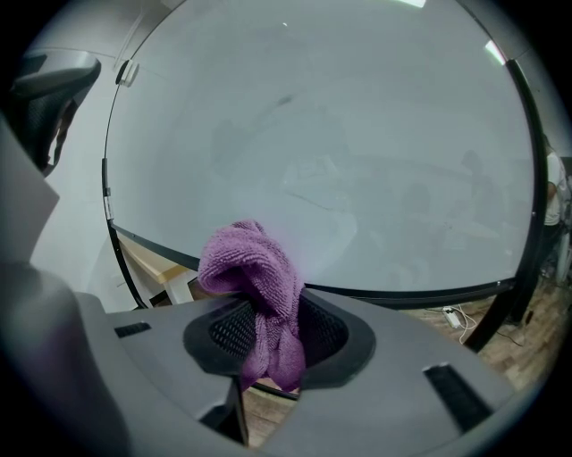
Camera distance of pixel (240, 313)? Its depth is about 0.079 metres.
